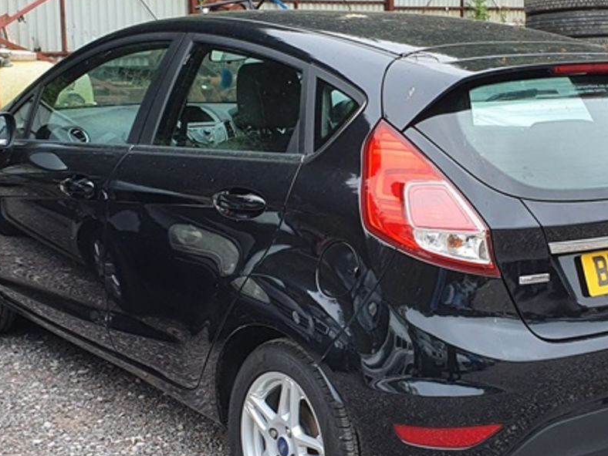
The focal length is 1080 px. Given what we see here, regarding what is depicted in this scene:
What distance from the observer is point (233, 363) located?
3.36 meters

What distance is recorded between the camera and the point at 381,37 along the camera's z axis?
10.9 ft

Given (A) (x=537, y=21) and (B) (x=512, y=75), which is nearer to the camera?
(B) (x=512, y=75)

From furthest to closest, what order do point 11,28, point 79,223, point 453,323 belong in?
point 11,28 > point 79,223 > point 453,323

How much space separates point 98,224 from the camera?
3895mm

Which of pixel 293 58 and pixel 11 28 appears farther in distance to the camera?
pixel 11 28

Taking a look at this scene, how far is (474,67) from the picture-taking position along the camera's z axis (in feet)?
9.88

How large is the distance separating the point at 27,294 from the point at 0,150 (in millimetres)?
640

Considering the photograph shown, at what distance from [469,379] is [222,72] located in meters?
1.46

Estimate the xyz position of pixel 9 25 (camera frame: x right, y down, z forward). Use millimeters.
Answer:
(-4402, -3039, 16748)

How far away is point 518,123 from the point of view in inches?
116

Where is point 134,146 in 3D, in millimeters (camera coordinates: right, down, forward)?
(-581, -280, 3811)

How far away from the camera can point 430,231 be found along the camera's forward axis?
8.99 ft

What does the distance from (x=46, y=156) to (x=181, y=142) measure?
0.86 m

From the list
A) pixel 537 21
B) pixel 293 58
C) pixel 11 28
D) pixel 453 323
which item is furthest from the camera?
pixel 11 28

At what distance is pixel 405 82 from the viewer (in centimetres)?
298

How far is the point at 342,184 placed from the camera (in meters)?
2.93

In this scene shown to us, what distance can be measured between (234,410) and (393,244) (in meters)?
0.85

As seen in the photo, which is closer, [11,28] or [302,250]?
[302,250]

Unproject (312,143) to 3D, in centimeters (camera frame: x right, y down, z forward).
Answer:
(3, -24, 313)

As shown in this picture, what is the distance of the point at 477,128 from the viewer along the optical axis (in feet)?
9.53

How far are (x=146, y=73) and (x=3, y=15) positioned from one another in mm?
13095

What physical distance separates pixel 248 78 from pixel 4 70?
17.6 ft
